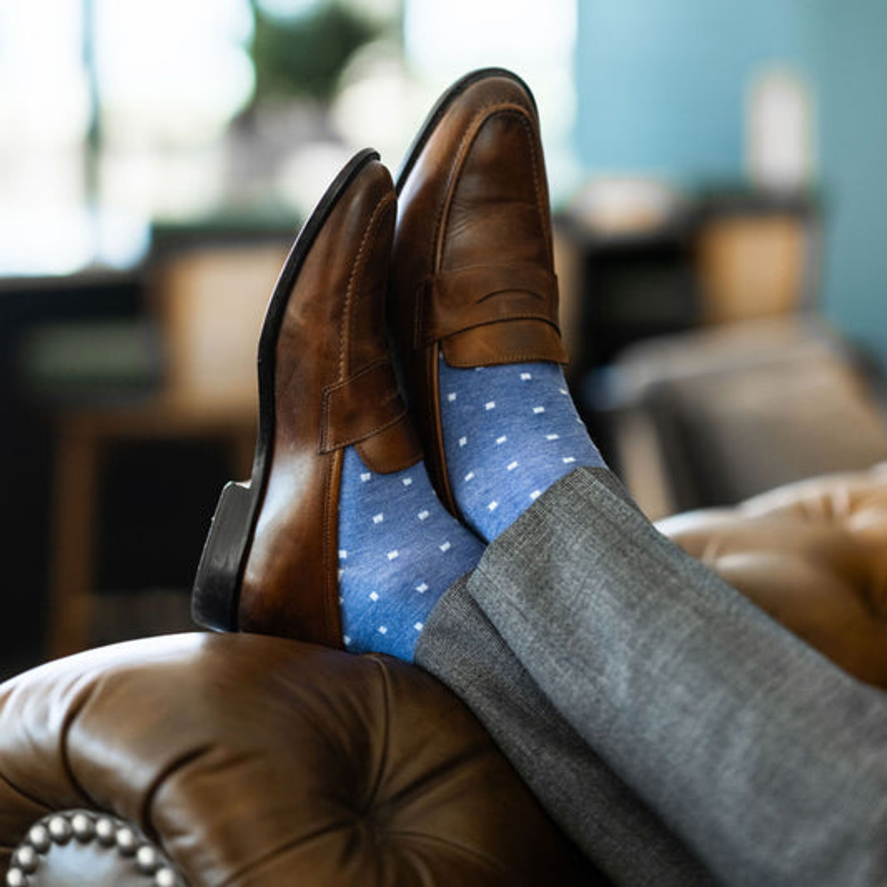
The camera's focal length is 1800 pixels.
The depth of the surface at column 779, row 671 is 798 millimeters.
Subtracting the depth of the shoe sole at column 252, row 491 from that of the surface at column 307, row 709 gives -161 millimeters.
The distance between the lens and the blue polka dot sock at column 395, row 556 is 987 millimeters.
